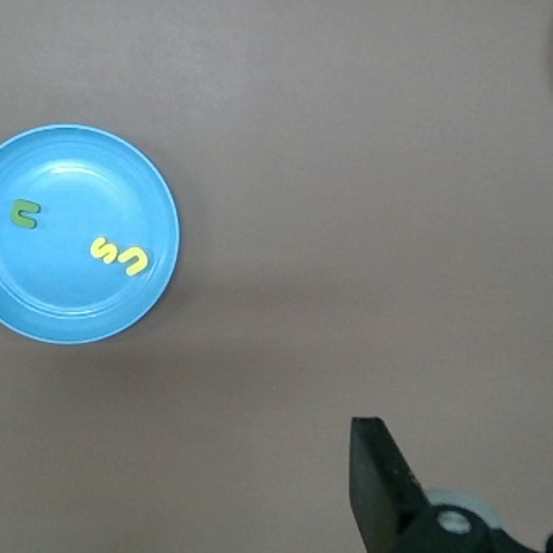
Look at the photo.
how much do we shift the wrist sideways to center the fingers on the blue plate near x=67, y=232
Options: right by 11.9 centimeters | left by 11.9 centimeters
left by 11.9 centimeters
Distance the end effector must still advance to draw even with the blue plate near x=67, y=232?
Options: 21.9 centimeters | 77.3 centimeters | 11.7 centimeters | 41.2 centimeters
41.2 centimeters
